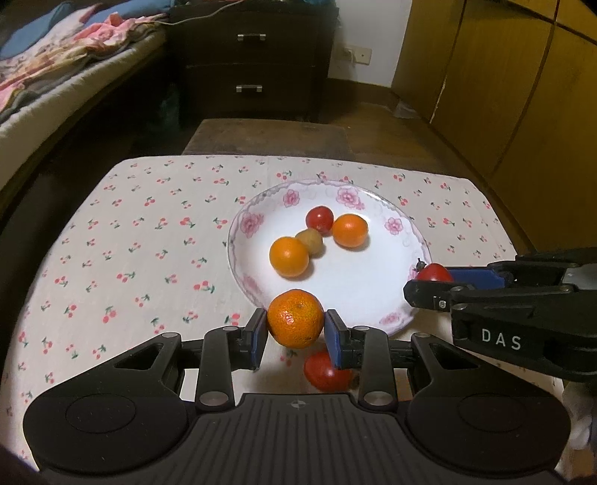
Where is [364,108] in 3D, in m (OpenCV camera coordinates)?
(0.342, -0.703, 1.313)

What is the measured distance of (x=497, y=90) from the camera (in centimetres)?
62.1

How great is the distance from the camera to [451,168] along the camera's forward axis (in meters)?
0.938

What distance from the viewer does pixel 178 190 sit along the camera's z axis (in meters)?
0.326

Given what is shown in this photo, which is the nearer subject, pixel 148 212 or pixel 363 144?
pixel 148 212

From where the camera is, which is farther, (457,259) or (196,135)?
(196,135)

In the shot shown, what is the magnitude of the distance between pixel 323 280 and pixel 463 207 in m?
0.264

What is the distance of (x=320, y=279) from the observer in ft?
0.831

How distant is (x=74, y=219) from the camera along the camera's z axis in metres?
0.271

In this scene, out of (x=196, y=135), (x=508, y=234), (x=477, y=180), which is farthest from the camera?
(x=477, y=180)

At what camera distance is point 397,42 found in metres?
1.103

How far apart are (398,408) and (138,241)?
28.8 centimetres

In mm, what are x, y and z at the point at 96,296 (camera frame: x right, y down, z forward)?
(-193, 50, 211)

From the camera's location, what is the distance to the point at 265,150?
0.427 metres

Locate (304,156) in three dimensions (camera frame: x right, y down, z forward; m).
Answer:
(0.009, -0.134, 0.423)

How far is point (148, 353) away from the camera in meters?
0.081

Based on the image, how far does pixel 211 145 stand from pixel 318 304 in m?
0.371

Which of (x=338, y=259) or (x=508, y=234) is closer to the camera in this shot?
(x=338, y=259)

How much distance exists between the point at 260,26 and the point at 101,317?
0.948 m

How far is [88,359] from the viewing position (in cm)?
17.1

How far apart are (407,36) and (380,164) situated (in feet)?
2.583

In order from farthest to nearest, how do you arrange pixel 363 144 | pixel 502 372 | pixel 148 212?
pixel 363 144 → pixel 148 212 → pixel 502 372

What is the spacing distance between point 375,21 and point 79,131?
4.462 feet
